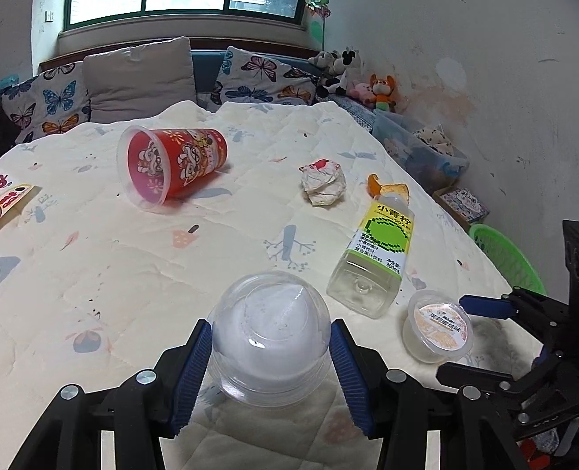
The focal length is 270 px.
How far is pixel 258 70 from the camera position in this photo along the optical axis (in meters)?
1.343

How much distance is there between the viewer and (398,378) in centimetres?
7.3

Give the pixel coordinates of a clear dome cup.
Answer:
[272, 346]

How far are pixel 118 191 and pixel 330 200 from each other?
0.822 feet

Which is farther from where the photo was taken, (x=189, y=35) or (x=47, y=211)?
(x=189, y=35)

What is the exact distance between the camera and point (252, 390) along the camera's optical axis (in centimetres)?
10.7

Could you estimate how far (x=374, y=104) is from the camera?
1.384 meters

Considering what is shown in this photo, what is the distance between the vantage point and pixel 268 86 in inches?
54.64

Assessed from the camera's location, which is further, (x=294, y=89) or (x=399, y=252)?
(x=294, y=89)

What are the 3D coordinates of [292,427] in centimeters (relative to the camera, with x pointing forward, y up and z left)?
(14.1, -12.2, -0.4)

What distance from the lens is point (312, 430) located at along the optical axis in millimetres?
142

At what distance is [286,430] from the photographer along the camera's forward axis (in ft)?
0.458

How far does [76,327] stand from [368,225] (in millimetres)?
261

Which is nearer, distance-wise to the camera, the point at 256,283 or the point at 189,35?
the point at 256,283

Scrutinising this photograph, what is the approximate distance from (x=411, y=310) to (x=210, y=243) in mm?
184

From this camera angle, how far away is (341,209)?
32.7 cm

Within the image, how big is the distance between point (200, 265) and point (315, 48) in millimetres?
2222

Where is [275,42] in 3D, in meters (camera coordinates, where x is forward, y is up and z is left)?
(1.864, 1.628, 0.084)
